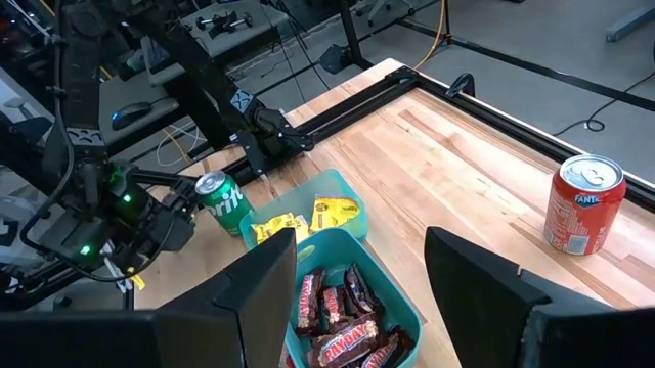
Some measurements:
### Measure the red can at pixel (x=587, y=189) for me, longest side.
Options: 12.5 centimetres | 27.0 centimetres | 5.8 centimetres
12.5 centimetres

